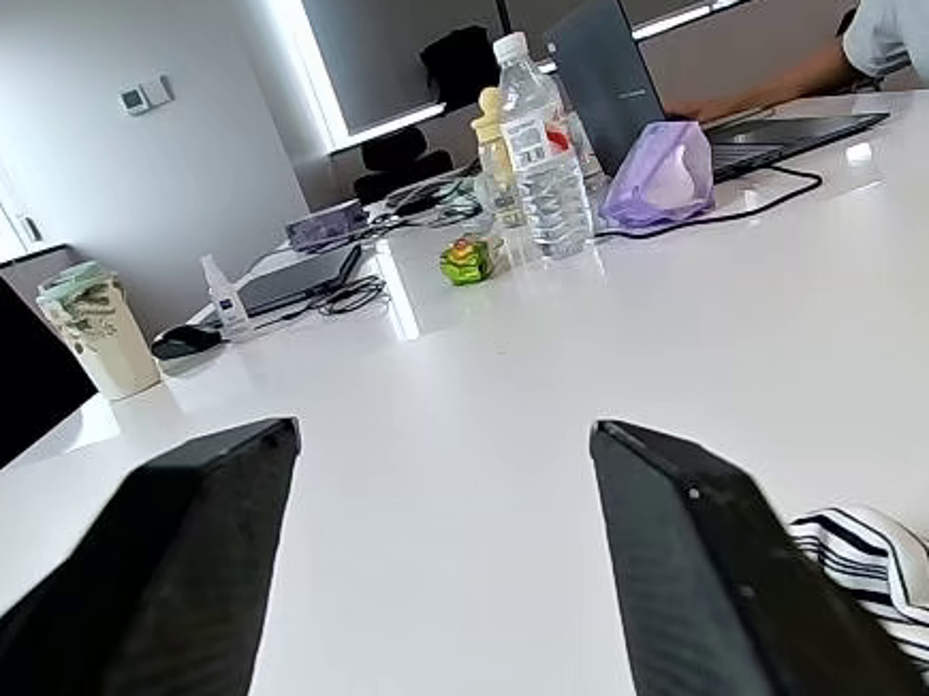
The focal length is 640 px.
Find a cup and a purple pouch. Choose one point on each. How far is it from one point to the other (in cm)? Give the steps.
Cup: at (99, 321), depth ≈ 73.2 cm
Purple pouch: at (656, 176), depth ≈ 67.7 cm
Gap in the image plane ≈ 63.1 cm
Depth gap = 73.2 − 67.7 = 5.5 cm
Straight-line distance = √(gap in the image plane² + depth gap²) = √(63.1² + 5.5²) = 63.3 cm
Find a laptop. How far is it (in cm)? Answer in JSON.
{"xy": [622, 65], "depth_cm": 80.0}
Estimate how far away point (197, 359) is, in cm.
84.7
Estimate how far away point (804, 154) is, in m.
0.774
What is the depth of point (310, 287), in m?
0.971
